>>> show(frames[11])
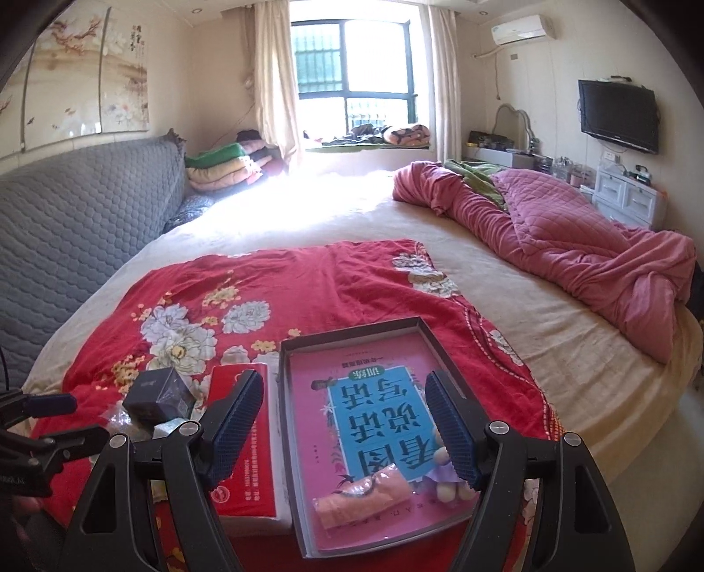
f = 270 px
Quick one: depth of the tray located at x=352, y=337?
41.7 cm
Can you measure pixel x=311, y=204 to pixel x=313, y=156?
179.0 cm
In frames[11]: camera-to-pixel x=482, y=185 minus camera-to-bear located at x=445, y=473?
68.5 cm
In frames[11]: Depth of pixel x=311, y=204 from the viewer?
119.5 cm
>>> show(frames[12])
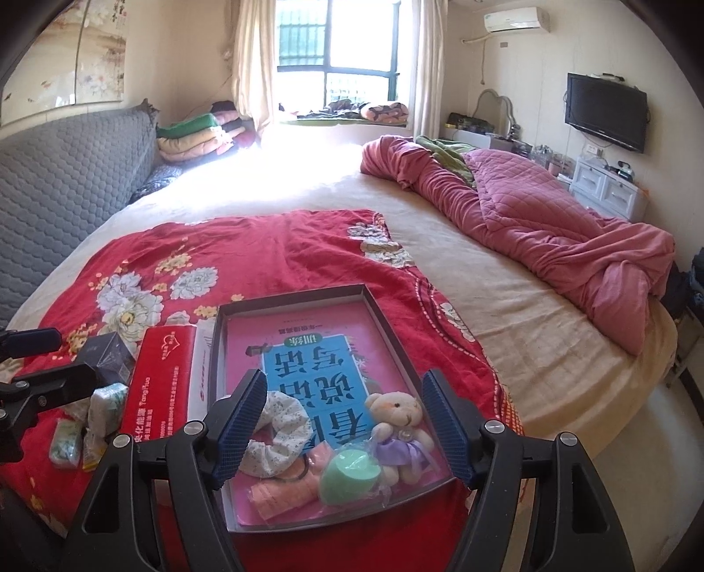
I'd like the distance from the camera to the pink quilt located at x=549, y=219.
54.1 cm
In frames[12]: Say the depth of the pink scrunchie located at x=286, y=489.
19.0 cm
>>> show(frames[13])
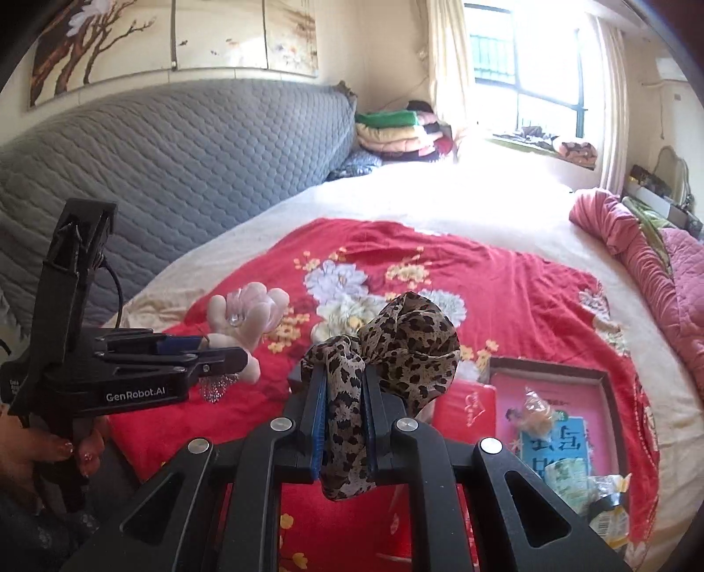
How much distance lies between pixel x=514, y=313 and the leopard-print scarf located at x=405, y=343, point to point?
41.4 cm
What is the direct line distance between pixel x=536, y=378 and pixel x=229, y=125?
111.8 cm
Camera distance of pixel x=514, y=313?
43.8 cm
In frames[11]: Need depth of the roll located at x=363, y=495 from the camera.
21.0 cm
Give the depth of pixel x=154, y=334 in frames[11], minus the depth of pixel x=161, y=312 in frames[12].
8.6 cm
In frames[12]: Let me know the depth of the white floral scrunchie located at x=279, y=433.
23.4 cm
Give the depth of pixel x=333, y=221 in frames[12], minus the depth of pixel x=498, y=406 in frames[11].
36.6 cm
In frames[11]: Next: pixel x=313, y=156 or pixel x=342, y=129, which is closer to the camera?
pixel x=313, y=156
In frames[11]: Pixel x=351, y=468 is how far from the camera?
25.4 cm
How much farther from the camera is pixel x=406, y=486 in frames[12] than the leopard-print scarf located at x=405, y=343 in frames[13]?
6.2 cm
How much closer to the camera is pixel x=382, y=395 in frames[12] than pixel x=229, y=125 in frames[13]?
49.4 cm
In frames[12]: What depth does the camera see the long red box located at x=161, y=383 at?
20.0 cm
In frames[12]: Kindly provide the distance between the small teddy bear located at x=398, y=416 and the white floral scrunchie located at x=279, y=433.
11.5 cm
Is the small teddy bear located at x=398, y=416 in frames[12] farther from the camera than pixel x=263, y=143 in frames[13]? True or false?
false
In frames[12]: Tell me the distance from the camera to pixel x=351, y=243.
56.5 cm
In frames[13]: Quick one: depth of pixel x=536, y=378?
31.3 cm
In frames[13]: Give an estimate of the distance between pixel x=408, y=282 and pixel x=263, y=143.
85.7 cm
